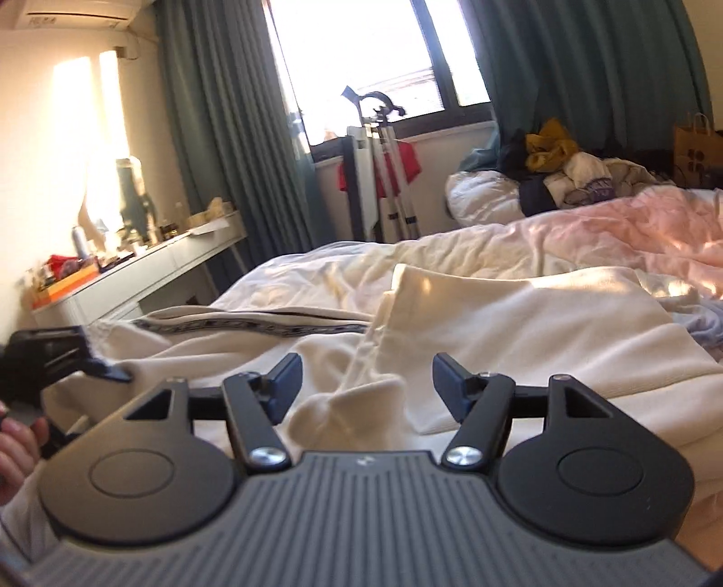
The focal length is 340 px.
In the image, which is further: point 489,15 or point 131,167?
point 131,167

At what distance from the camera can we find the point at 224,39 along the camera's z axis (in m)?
1.469

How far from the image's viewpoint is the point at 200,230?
1.453 m

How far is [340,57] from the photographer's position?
5.181 ft

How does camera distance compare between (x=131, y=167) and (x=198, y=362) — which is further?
(x=131, y=167)

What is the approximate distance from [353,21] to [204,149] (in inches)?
45.05

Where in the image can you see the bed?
(588, 235)

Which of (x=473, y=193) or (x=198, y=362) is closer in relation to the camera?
(x=198, y=362)

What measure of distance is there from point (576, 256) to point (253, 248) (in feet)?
5.848

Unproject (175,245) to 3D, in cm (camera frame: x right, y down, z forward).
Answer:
(-85.4, -15.3, 131.3)

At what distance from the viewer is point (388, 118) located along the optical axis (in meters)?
1.208

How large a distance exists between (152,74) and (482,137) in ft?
6.705

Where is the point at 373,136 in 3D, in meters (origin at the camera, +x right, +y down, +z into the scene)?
(0.023, -0.572, 1.256)

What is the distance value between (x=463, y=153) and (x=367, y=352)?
1443 millimetres

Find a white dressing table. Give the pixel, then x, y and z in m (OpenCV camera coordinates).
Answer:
(149, 271), at (-0.880, -0.033, 1.154)

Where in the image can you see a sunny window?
(362,54)

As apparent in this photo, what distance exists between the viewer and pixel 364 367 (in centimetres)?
27.5

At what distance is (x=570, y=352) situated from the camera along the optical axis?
22.0 cm

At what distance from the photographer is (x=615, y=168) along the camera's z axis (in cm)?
88.0

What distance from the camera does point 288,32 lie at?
5.098 ft
